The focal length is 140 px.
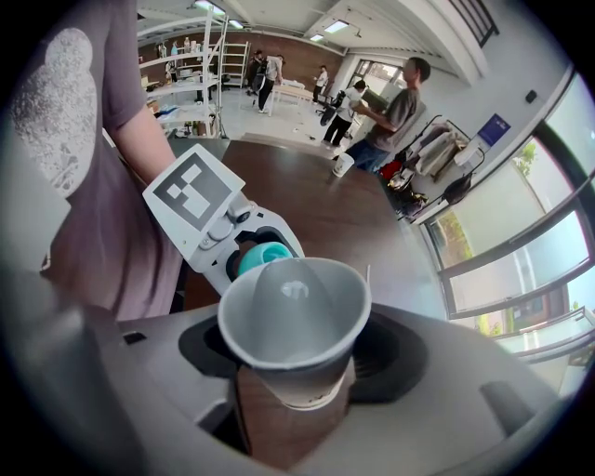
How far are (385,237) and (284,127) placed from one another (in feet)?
10.860

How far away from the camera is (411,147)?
5.116ft

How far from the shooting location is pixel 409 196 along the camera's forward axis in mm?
1757

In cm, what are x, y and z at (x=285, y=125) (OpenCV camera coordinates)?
(-32.4, -246.5, 277.9)

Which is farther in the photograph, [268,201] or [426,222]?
[426,222]

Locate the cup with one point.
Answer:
[293, 315]

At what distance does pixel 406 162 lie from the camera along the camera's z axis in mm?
1704

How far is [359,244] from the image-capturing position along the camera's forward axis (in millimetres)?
451

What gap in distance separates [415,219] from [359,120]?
3.730m

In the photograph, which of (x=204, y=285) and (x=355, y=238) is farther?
(x=355, y=238)

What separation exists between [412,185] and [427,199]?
0.355m

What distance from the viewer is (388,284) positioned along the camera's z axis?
0.411 m

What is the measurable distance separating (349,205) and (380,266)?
0.253m

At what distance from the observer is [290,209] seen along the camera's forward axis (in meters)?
0.439

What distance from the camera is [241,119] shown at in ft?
8.252

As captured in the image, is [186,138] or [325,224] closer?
[325,224]

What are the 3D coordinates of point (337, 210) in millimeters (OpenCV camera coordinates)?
(139, -79, 495)

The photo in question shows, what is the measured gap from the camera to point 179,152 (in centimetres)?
146.2
